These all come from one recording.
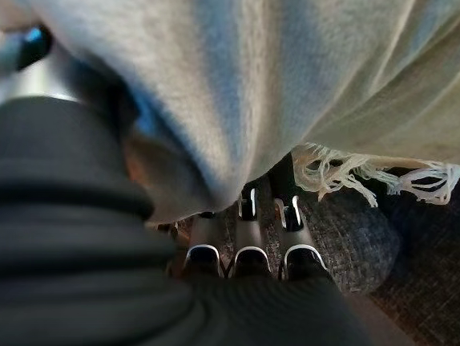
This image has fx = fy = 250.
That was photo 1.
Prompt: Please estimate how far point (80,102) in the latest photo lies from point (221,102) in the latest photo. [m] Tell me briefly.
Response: I get 0.033 meters.

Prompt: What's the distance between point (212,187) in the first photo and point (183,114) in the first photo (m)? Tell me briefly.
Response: Estimated: 0.025 meters.

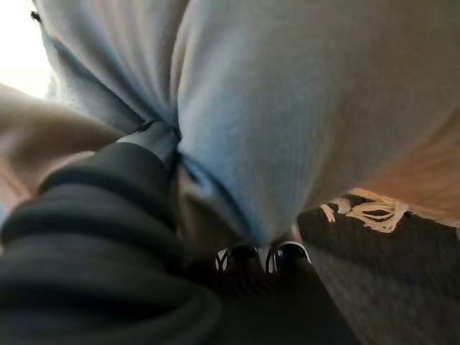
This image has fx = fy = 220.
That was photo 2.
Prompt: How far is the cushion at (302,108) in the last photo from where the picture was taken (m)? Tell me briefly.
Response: Depth: 0.062 meters.

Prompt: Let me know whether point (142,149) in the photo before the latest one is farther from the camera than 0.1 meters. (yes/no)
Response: no

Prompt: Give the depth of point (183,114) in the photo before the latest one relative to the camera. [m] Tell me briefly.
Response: Around 0.061 meters.

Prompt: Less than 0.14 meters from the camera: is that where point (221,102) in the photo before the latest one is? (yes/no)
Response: yes

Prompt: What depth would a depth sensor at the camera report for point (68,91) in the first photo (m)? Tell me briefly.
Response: Estimated at 0.053 meters.

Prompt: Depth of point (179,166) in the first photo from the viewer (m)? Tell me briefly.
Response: Around 0.073 meters.

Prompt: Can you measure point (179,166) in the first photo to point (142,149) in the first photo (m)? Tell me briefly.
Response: 0.011 meters

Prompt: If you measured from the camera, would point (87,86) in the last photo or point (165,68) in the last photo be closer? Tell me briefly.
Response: Point (165,68) in the last photo, I think.

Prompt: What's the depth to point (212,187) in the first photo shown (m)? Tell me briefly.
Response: About 0.075 meters from the camera.

